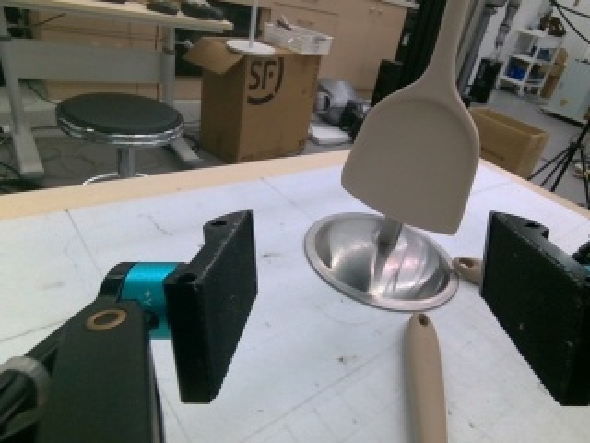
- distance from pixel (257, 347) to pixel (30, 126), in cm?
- The straight-line distance between pixel (257, 347) and pixel (30, 126) is 208.6 cm.
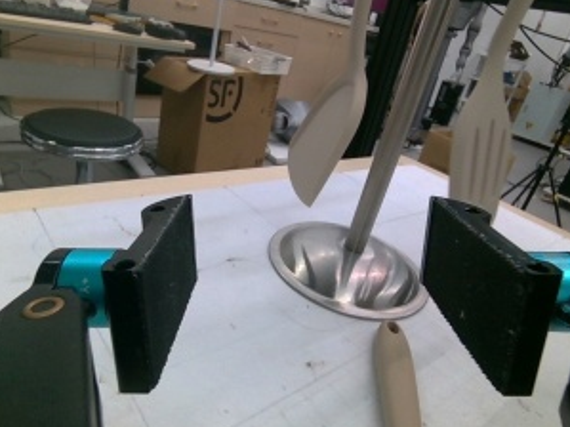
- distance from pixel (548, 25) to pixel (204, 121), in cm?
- The straight-line distance between pixel (548, 25) and pixel (204, 121) is 376.4 cm.
